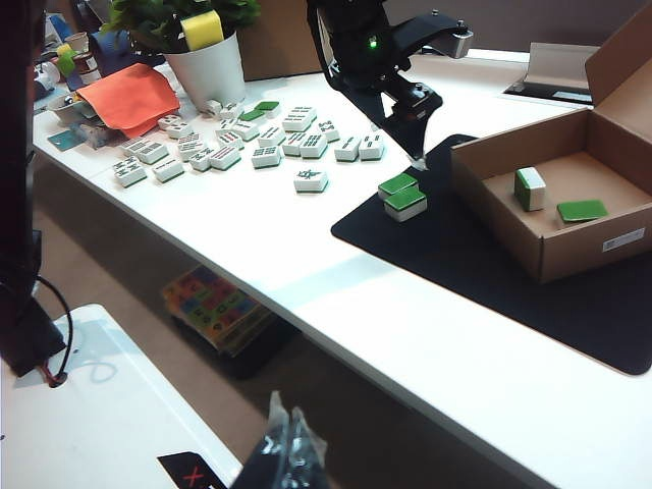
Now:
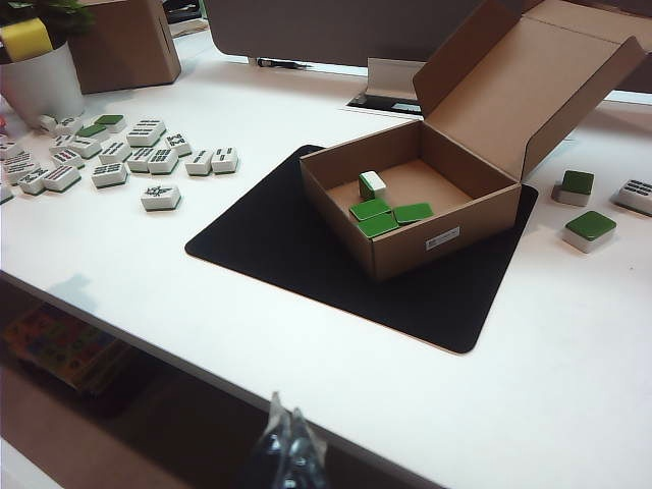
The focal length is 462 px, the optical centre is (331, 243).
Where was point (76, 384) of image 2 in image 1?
[218, 344]
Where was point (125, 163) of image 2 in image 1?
[280, 147]
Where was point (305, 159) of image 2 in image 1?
[457, 149]
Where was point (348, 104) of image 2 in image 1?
[505, 92]
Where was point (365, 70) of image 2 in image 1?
[527, 56]
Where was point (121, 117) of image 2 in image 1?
[277, 104]
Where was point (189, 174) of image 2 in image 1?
[337, 160]
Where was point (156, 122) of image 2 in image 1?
[308, 109]
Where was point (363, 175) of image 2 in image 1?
[520, 172]
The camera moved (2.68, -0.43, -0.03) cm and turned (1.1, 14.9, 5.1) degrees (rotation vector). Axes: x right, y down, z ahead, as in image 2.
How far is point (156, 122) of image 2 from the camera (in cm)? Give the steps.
Match in image 1: (308, 109)
Lens distortion: small
Without the rotation = (308, 109) rotated by (-1.1, -14.9, -5.1) degrees = (171, 120)
Parallax in x = 171 - 156 = 15 px
Pixels from centre = 171 - 331 = -160 px
Depth = (focal length × move right - pixels from centre × move ahead) / parallax = (462 × 2.68 - (-160) × (-0.03)) / 15 = (1238.16 - 4.8) / 15 = 1233.36 / 15 = 82.2 cm
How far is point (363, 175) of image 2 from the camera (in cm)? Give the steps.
Match in image 1: (520, 172)
Lens distortion: small
Without the rotation = (520, 172) rotated by (-1.1, -14.9, -5.1) degrees = (384, 175)
Parallax in x = 384 - 363 = 21 px
Pixels from centre = 384 - 331 = 53 px
Depth = (focal length × move right - pixels from centre × move ahead) / parallax = (462 × 2.68 - 53 × (-0.03)) / 21 = (1238.16 - (-1.59)) / 21 = 1239.75 / 21 = 59.0 cm
